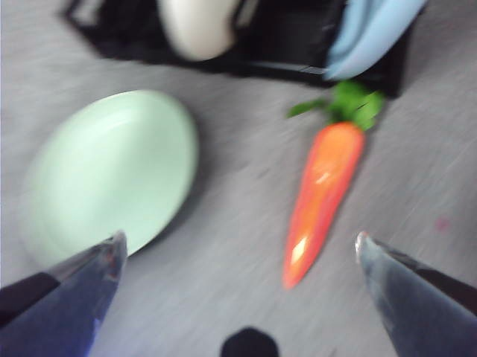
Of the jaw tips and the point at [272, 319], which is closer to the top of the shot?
The jaw tips are closer to the top edge than the point at [272, 319].
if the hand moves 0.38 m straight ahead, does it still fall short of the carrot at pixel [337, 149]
no
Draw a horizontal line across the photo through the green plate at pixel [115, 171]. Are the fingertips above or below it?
In the photo, the fingertips are below the green plate at pixel [115, 171].
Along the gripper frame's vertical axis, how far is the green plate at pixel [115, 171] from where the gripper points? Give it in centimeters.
Move 6.2 cm down.
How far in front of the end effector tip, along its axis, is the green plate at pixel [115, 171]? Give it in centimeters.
That'd be 25.0 cm.
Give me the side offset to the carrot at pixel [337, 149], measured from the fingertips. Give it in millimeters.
79 mm right, approximately.
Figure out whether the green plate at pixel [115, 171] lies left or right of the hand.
From what I can see, left.
